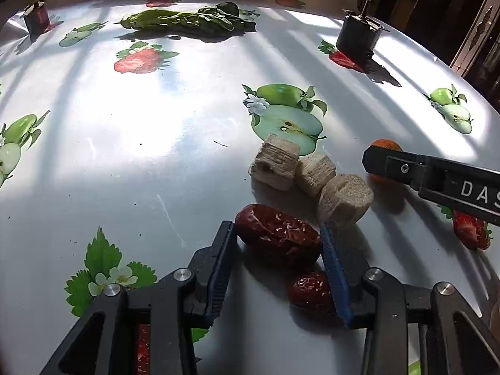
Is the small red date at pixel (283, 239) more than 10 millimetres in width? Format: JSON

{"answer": true}

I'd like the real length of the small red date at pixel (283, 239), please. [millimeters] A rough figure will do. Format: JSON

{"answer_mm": 45}

